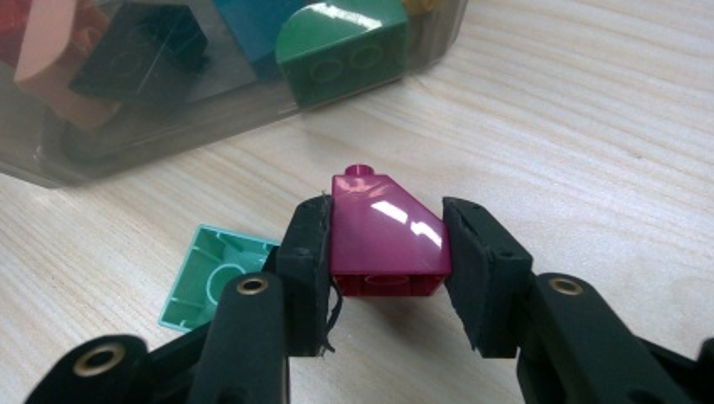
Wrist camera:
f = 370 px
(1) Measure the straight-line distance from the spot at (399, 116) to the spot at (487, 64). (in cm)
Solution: Looks like 4.6 cm.
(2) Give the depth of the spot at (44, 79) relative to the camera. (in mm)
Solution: Estimated at 103 mm.
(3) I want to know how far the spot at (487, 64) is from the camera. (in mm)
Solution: Looks like 158 mm.
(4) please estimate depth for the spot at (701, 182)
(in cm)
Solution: 12.7 cm, roughly.
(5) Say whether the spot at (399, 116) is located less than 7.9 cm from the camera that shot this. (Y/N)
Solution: N
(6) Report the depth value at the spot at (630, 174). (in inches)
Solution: It's 5.2 in away.
